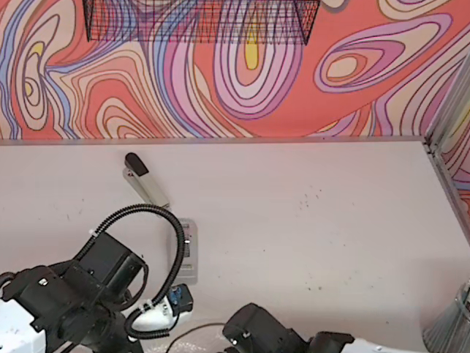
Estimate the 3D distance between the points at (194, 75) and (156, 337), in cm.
66.9
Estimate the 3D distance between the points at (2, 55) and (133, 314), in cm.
67.2
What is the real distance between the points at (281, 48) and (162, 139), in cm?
33.9
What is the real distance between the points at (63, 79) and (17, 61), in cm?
9.9
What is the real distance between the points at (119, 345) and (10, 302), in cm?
18.7
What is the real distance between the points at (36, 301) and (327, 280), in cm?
63.9
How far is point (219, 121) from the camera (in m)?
1.236
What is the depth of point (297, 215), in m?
1.089
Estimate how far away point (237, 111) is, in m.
1.210
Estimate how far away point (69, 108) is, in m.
1.192
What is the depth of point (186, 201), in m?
1.114
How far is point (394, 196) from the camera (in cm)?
113.1
